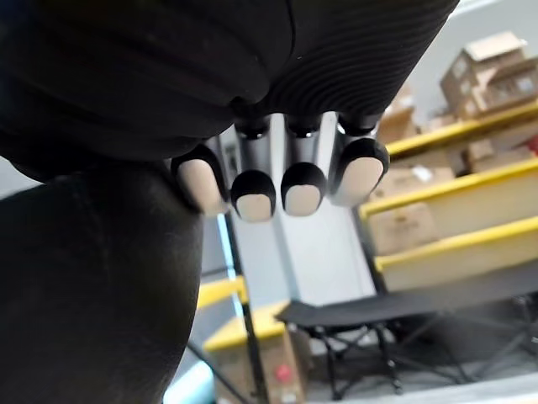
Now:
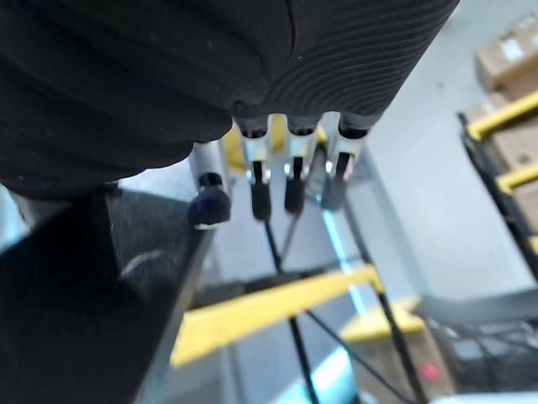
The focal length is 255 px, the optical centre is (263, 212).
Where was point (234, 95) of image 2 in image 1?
on the gripper
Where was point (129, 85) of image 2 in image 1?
on the gripper
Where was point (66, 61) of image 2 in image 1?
on the gripper
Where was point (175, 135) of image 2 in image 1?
on the gripper
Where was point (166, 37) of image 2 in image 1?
on the gripper
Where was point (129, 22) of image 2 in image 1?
on the gripper
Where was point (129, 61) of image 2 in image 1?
on the gripper
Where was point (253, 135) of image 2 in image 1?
on the gripper
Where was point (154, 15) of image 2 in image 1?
on the gripper
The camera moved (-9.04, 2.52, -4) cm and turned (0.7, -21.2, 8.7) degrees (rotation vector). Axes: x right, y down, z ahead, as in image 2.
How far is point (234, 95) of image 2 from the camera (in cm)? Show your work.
Match in image 1: it moves with the camera, so can't triangulate
Estimated depth ≈ 6.5 cm
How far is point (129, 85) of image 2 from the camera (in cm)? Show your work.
Match in image 1: it moves with the camera, so can't triangulate
Estimated depth ≈ 5.0 cm
